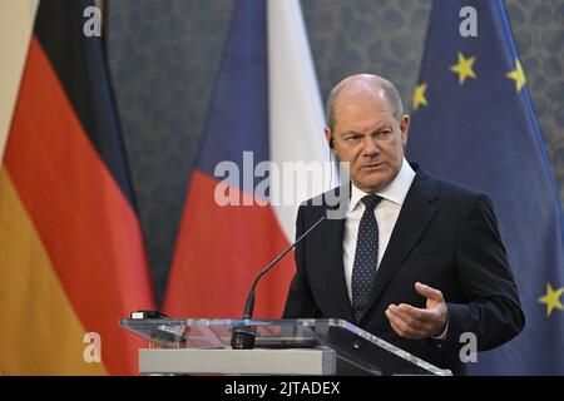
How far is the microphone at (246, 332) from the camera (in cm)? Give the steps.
Edges: (321, 216), (310, 346)
Real size parallel to the image plane ≈ 23.9 cm
Size in pixels = √((321 - 310)² + (346 - 216)²) = 130 px
Focal length ≈ 1940 px
Depth = focal length · real size / size in pixels = 1940 · 23.9 / 130 = 356.7 cm
